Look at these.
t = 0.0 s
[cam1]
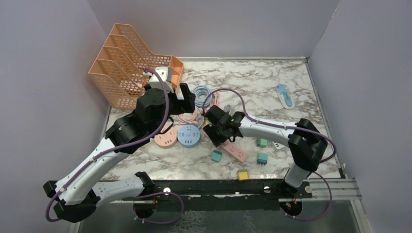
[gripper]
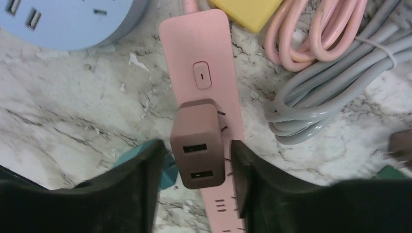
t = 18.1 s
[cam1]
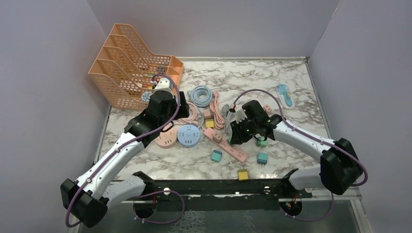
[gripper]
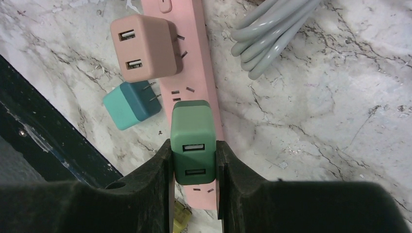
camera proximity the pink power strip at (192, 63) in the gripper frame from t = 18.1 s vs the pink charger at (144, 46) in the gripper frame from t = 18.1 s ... The pink charger.
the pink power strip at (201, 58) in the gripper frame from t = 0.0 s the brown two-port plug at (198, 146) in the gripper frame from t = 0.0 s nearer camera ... The brown two-port plug.
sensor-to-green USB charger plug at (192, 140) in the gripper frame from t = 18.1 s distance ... 11.6 cm.
